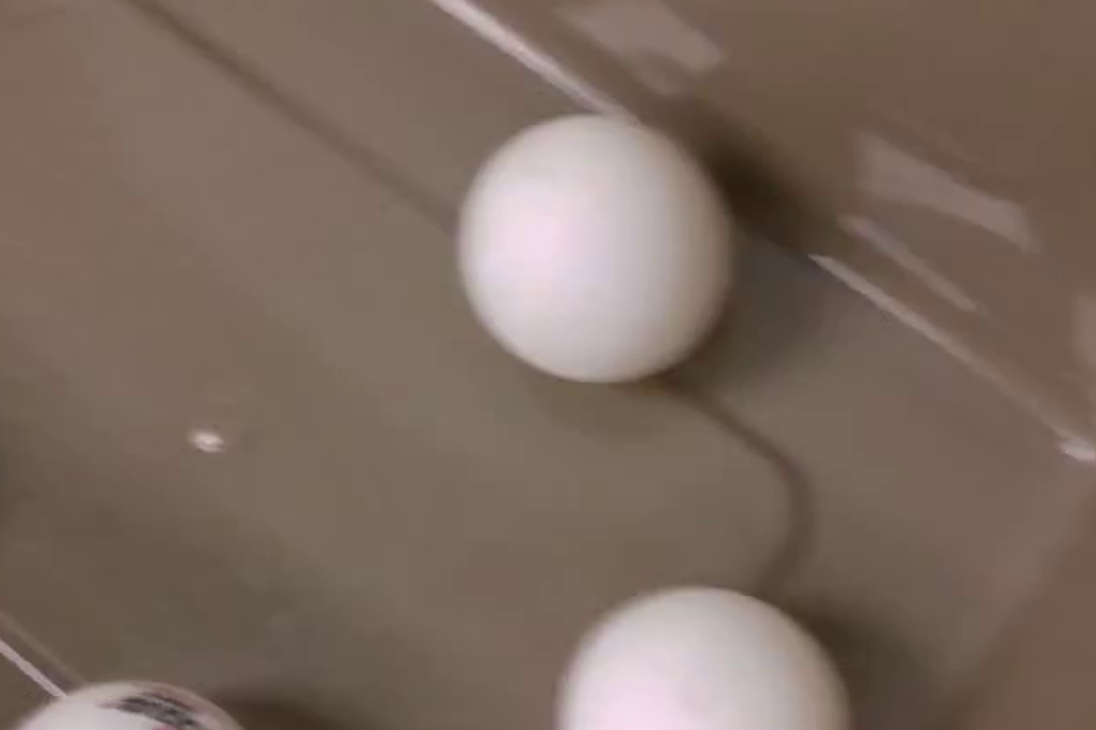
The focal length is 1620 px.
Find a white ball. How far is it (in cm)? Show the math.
Location: (595, 234)
Endpoints: (459, 248), (730, 248)
Span in pixels = 730 − 459 = 271 px
True span ≈ 4.2 cm
Depth = focal length × true span / span in pixels = 1620 × 4.2 / 271 = 25.1 cm
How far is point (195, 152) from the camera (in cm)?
28.2
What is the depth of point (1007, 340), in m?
0.26
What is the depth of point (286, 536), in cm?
26.6
